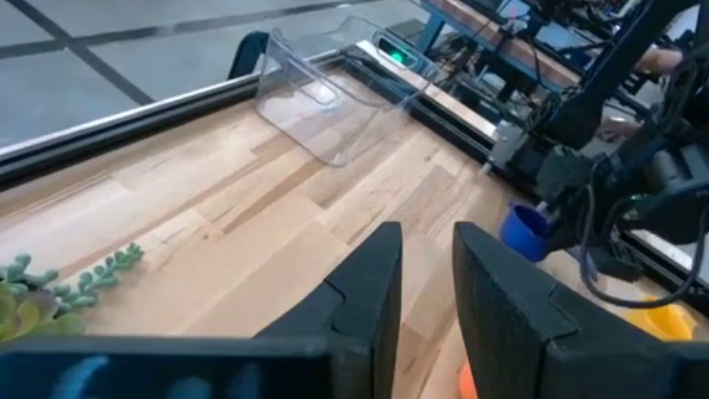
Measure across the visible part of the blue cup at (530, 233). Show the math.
Real span ≈ 5.9 cm
Edges: (506, 217), (545, 243)
Apparent span = √((545 - 506)² + (243 - 217)²) = 47 px
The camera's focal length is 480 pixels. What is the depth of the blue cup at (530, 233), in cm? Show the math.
Distance from the camera = focal length × real span / apparent span = 480 × 5.9 / 47 = 60.3 cm
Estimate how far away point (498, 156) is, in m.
0.786
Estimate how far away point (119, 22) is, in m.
2.241
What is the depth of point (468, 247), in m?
0.091
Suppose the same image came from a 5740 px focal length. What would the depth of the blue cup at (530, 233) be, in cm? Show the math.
Distance from the camera = focal length × real span / apparent span = 5740 × 5.9 / 47 = 720.6 cm
